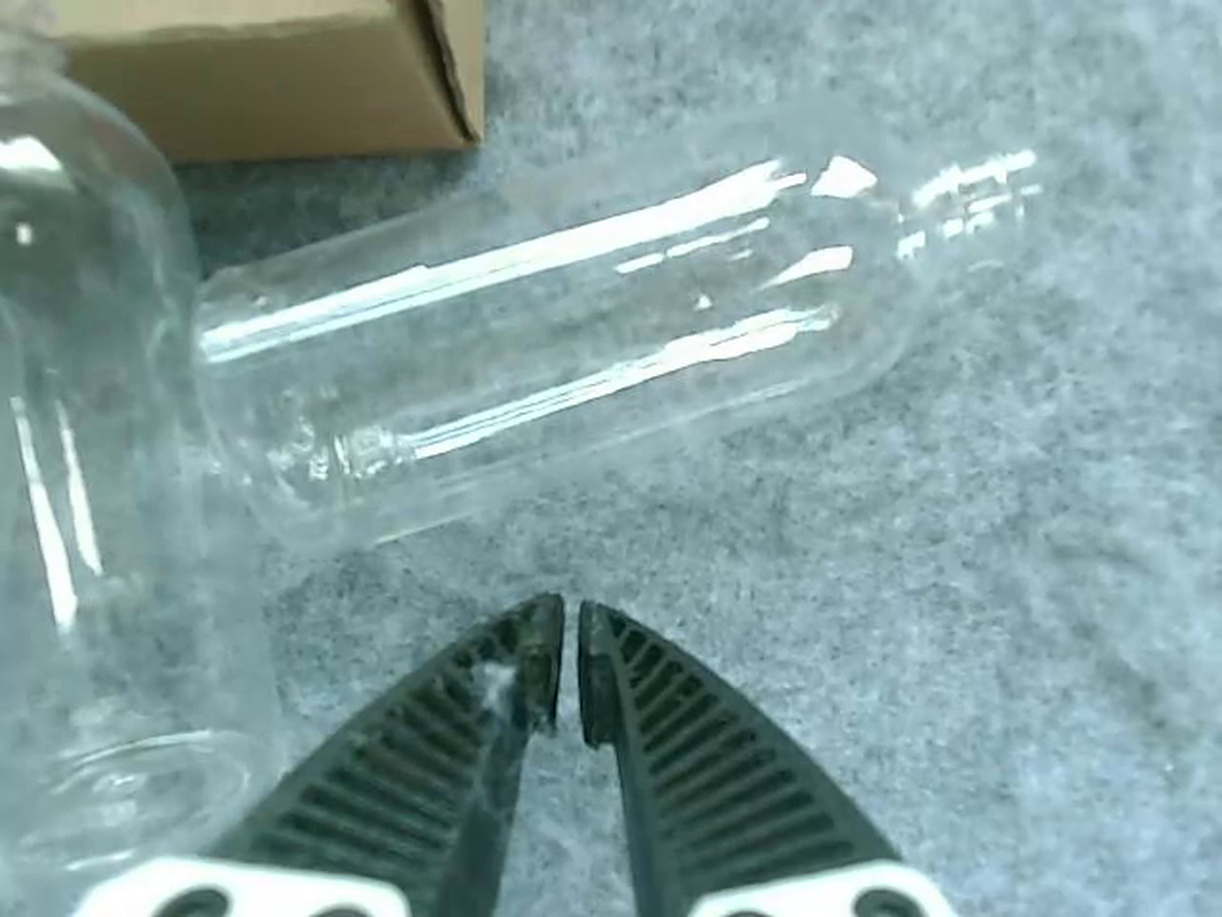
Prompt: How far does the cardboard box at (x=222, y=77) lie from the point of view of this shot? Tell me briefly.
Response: It's roughly 118 millimeters from the lens.

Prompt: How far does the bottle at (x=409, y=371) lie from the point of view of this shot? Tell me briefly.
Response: It's roughly 143 millimeters from the lens.

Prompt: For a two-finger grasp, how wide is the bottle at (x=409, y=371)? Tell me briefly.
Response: I'd say 50 millimeters.

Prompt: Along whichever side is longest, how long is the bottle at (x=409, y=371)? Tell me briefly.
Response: Somewhere around 141 millimeters.

